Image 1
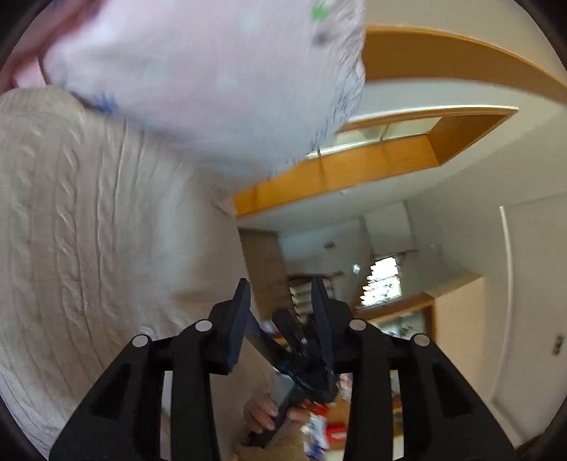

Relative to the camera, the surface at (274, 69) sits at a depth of 15.2 cm.
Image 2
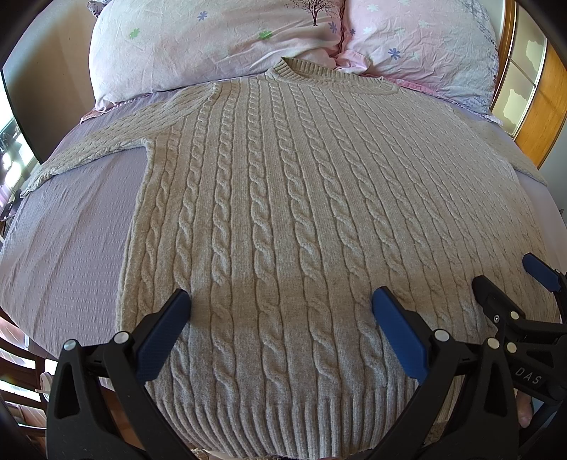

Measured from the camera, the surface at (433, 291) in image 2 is 11.0 cm away.
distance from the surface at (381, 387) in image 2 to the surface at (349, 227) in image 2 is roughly 10.0 cm
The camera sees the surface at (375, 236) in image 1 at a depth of 399.2 cm.
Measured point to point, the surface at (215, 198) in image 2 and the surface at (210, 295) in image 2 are 7.0 cm apart.
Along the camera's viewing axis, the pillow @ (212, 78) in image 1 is 13.2 cm out.
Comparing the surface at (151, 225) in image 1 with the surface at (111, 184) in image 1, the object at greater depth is the surface at (151, 225) in image 1.
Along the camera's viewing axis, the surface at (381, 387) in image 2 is 8.4 cm out.
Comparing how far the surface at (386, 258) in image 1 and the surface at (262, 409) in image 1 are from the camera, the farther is the surface at (386, 258) in image 1.
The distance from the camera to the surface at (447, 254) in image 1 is 268.9 cm.
